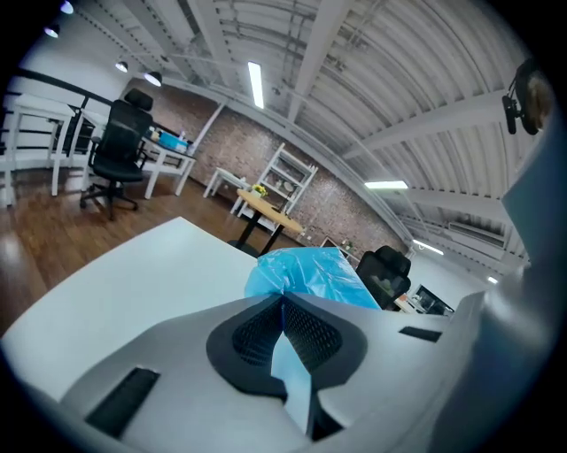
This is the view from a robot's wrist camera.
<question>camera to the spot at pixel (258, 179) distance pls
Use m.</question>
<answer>3.536 m</answer>
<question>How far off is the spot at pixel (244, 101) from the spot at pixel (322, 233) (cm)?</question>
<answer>446.1 cm</answer>
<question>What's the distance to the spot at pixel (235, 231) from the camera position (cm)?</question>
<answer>234.3 cm</answer>
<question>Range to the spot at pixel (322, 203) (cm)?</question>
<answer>387.8 cm</answer>
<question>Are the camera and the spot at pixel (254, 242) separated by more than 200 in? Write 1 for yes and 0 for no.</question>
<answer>0</answer>
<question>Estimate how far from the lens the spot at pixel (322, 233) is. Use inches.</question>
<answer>162.1 in</answer>
